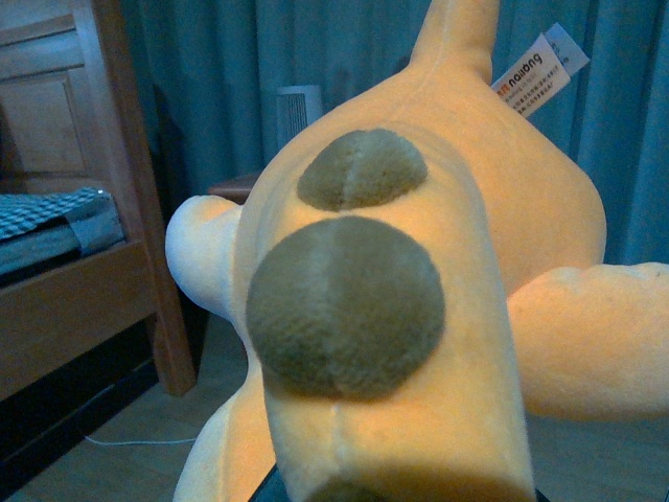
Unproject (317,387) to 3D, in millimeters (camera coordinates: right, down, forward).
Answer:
(-3, 22, 69)

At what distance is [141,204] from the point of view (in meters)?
0.813

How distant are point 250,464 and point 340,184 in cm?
7.9

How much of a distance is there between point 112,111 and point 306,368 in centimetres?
83.4

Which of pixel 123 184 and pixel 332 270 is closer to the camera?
pixel 332 270

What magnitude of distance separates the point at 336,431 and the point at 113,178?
87.8cm

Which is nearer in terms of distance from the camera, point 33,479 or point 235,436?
point 235,436

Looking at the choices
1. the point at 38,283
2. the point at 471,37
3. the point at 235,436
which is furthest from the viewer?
the point at 38,283

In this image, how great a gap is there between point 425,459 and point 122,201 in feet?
2.886

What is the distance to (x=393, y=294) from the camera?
69 mm

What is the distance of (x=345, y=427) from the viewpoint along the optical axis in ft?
0.220

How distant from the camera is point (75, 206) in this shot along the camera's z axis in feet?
2.437

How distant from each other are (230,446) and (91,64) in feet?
2.725

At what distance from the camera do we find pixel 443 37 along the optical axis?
0.163 meters

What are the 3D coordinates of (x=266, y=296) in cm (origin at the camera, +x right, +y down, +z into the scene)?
(-1.2, 0.7, 7.2)

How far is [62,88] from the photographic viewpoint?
0.794 m

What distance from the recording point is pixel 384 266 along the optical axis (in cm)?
7.1

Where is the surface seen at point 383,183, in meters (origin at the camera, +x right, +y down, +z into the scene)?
(0.008, -0.013, 0.072)

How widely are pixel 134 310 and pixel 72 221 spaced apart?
0.667 feet

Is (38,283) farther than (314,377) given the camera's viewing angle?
Yes

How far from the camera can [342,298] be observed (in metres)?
0.067

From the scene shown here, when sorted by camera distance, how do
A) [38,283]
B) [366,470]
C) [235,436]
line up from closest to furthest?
[366,470]
[235,436]
[38,283]

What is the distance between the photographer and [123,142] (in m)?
0.763
